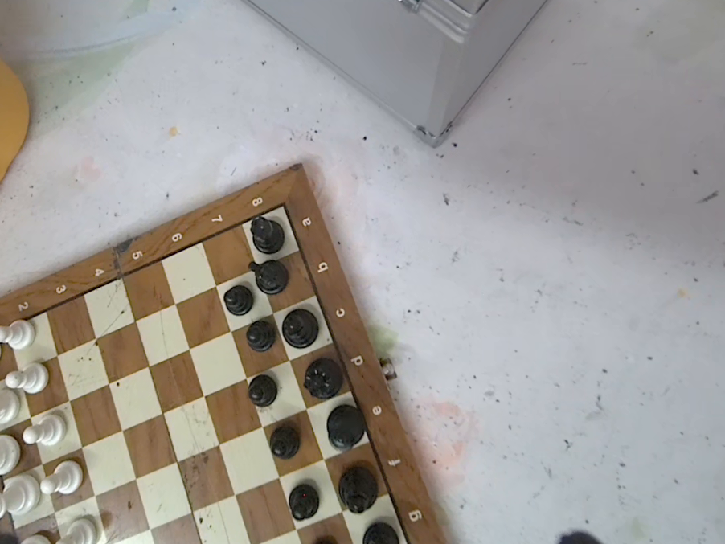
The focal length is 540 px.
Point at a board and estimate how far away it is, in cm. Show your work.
Position in the image: (166, 439)
Edges: (16, 534), (391, 396)
Size in pixels = sqrt((391 - 16)**2 + (534 - 396)**2) = 400 px
Real size ~ 22.0 cm
Distance from the camera = focal length * real size / size in pixels = 540 * 22.0 / 400 = 29.7 cm
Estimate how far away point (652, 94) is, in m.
0.30
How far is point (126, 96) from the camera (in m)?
0.35
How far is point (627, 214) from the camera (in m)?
0.29
